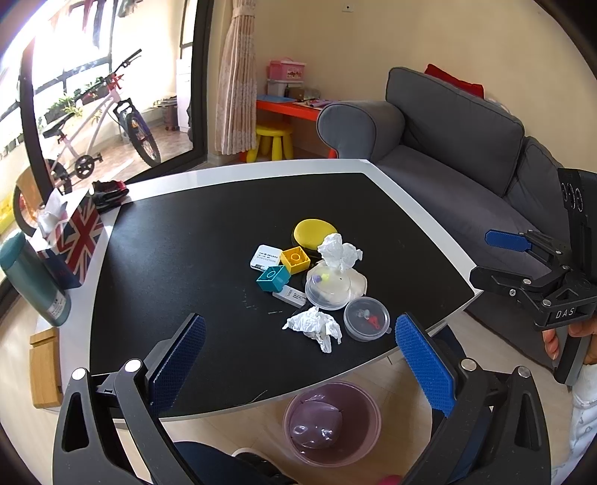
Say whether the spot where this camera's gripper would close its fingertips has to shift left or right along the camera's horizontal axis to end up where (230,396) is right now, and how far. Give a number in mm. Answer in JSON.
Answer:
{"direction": "left", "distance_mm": 75}

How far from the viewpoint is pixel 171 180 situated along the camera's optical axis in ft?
1.578

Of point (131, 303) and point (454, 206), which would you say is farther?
point (454, 206)

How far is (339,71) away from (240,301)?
1633 mm

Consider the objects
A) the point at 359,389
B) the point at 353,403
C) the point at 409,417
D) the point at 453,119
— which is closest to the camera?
the point at 359,389

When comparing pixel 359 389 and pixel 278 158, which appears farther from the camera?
pixel 278 158

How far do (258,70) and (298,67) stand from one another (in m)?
0.285

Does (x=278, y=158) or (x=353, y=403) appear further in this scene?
(x=278, y=158)

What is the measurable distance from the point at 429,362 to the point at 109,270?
42.5cm

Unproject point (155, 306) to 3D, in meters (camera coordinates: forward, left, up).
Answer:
(0.260, 0.198, -0.071)

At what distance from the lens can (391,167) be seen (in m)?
0.719

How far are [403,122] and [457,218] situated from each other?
2.064ft

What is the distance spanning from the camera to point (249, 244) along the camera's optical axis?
36.3 centimetres

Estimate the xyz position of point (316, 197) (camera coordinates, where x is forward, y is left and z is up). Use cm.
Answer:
(48.3, -3.2, 12.1)

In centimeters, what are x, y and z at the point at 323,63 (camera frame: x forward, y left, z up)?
(120.4, -15.9, 134.7)

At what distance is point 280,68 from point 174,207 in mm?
1378

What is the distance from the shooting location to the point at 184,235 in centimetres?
35.9

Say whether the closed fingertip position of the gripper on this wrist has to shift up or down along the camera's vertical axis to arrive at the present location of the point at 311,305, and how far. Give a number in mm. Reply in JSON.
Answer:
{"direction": "down", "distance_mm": 30}

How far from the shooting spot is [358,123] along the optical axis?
0.644 meters

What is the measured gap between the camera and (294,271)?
31.9 centimetres

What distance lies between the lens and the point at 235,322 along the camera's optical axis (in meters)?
0.267

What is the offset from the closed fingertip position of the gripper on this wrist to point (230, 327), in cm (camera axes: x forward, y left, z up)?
(13.2, 8.6, -5.5)

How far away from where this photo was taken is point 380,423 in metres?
0.373

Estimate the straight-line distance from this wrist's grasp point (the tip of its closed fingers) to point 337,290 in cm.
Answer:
17.2

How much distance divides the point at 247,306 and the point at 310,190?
31.6cm

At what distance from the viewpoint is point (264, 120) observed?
143.8 centimetres

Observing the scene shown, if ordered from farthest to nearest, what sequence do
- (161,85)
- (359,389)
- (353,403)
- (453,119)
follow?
(161,85) → (453,119) → (353,403) → (359,389)
